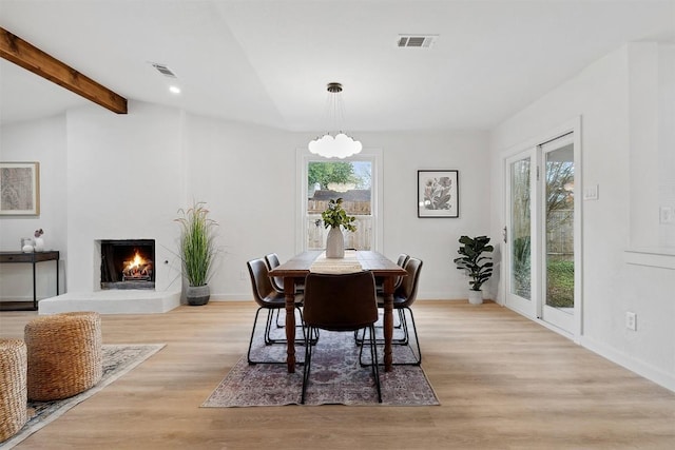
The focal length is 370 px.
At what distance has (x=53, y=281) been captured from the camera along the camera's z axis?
5238 millimetres

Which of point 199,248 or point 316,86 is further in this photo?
point 199,248

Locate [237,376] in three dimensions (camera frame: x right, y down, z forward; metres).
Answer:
(-0.72, 1.09, 2.64)

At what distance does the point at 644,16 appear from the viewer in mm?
2438

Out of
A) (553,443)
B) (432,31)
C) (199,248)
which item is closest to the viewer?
(553,443)

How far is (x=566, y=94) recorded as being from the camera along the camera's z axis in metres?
3.52

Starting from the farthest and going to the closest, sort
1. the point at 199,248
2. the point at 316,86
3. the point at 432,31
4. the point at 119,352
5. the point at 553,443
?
1. the point at 199,248
2. the point at 316,86
3. the point at 119,352
4. the point at 432,31
5. the point at 553,443

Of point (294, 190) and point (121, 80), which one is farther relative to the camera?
point (294, 190)

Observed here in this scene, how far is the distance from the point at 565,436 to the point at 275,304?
200 centimetres

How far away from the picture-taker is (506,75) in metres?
3.45

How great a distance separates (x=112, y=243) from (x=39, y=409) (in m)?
3.36

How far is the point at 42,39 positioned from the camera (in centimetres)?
337

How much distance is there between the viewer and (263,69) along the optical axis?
340cm

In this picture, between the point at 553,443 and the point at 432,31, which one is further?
the point at 432,31

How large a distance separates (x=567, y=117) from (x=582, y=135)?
303 mm

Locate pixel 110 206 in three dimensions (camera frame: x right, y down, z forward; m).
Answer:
(-3.11, -0.26, 5.03)

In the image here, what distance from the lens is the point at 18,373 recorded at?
6.36ft

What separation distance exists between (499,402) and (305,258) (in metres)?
1.89

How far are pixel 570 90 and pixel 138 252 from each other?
18.4 ft

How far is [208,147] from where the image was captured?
5363 millimetres

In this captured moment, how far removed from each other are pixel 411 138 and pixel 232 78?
9.06ft

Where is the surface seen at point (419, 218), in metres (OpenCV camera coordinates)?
(1.22, -0.09, 5.48)

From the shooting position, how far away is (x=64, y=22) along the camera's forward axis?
121 inches
